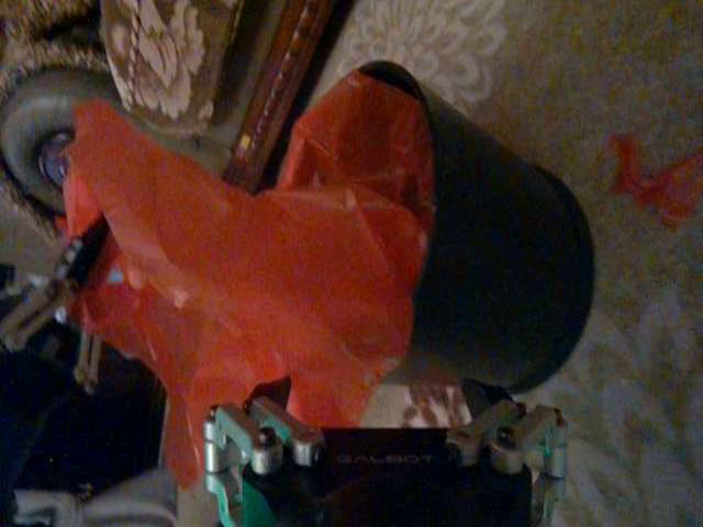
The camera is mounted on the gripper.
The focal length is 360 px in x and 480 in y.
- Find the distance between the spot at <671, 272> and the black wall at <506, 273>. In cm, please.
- That's roughly 17.2 cm.
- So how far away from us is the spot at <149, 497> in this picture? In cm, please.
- Maybe 155.8 cm.
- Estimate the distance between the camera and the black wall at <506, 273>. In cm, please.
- I'd estimate 29.7 cm.
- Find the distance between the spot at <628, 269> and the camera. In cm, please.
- The spot at <628, 269> sits about 35.7 cm away.
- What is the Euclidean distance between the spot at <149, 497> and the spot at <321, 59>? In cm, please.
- The distance is about 156.2 cm.
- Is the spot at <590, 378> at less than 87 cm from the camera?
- Yes.
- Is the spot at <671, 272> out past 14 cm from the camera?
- Yes.
